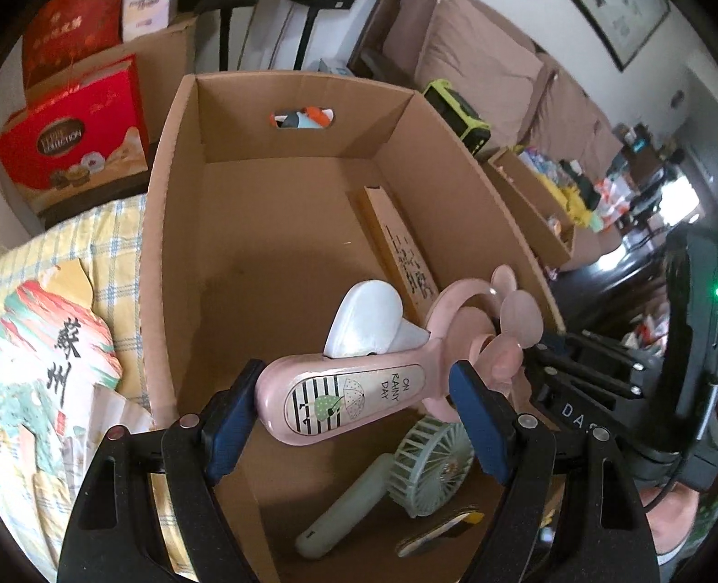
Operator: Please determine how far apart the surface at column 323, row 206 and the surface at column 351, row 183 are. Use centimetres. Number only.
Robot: 5.4
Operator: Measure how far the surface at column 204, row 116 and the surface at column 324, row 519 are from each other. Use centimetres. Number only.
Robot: 34.9
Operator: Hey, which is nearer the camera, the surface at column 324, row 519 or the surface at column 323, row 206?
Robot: surface at column 324, row 519
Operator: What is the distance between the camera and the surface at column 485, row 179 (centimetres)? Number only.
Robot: 21.4
